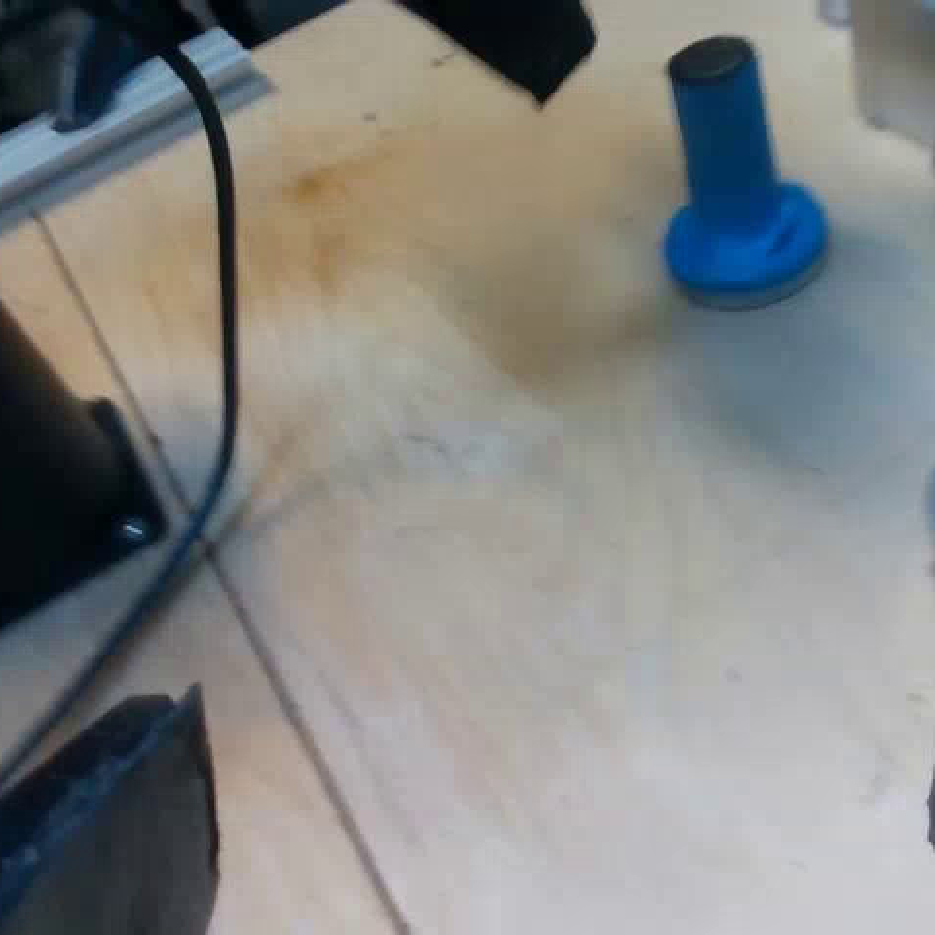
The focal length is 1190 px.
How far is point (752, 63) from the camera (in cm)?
33.0
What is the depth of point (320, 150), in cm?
49.6
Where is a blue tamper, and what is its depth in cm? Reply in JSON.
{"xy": [747, 242], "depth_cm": 35.8}
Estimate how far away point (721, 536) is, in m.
0.305
